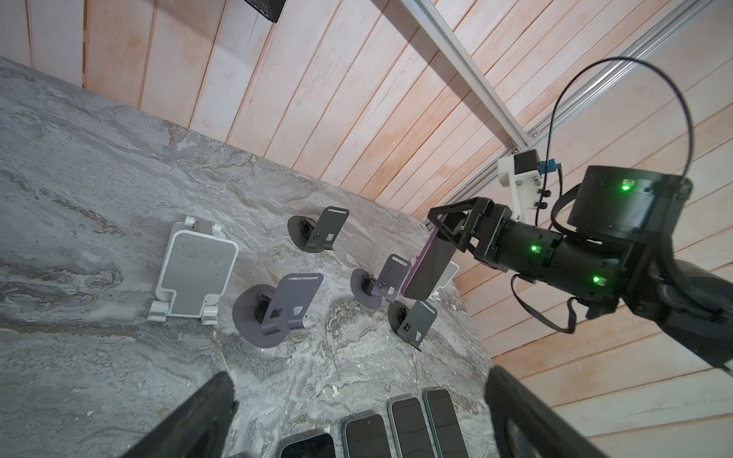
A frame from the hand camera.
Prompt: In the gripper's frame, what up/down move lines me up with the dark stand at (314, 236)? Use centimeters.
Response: down 11.6 cm

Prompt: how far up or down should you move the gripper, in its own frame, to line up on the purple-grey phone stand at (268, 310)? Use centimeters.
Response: down 12.0 cm

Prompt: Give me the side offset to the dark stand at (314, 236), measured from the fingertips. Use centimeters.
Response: left 7.4 cm

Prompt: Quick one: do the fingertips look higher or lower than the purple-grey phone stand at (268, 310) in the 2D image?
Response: lower

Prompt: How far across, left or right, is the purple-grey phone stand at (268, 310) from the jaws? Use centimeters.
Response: left 10.3 cm

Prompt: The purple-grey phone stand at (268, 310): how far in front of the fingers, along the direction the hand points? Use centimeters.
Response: 17.3 cm

